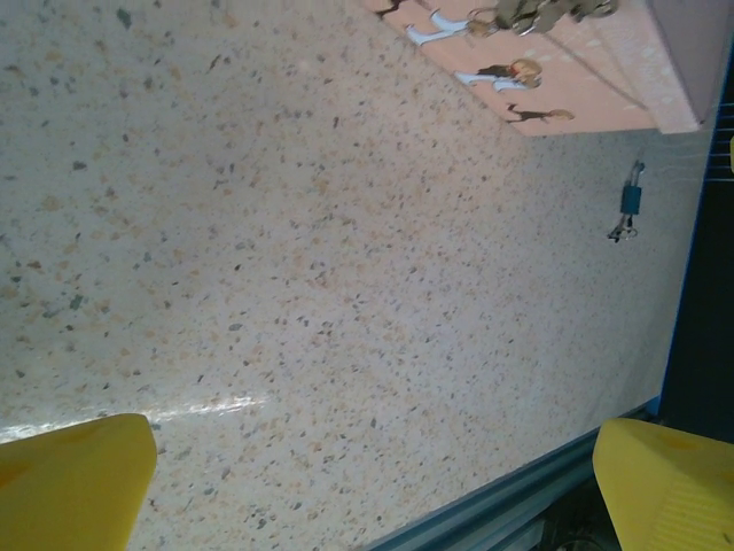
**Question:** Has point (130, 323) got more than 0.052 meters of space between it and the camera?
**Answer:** Yep

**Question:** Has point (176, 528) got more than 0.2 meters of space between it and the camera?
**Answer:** Nope

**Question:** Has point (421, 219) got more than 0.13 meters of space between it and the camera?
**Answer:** Yep

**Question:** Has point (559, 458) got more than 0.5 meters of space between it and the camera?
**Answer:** Nope

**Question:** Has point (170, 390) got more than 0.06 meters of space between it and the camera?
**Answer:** Yep

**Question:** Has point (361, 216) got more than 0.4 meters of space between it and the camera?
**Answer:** Nope

